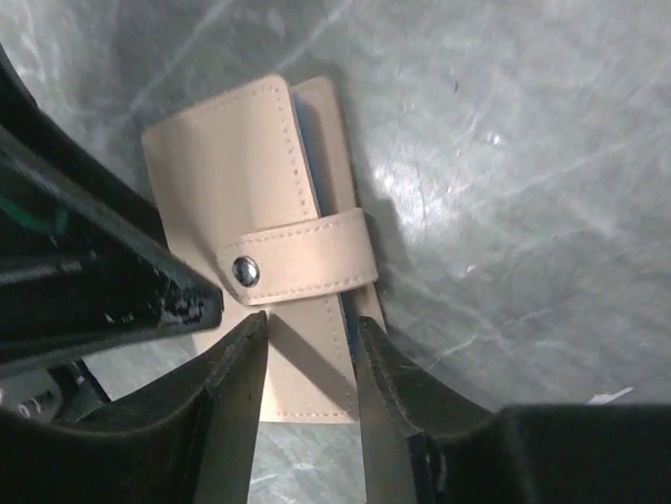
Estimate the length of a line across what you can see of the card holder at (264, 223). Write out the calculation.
Physical size ≈ 10.6 cm
Opposite edges: (232, 91), (310, 422)
Apparent size = √((310 - 232)² + (422 - 91)²) = 340 px
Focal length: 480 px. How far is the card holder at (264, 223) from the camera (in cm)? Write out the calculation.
Distance from the camera = focal length · physical size / apparent size = 480 · 10.6 / 340 = 15.0 cm
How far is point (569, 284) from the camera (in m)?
0.124
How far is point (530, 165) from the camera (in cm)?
12.1
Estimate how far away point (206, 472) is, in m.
0.075
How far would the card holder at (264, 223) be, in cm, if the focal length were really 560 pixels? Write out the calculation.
Distance from the camera = focal length · physical size / apparent size = 560 · 10.6 / 340 = 17.5 cm
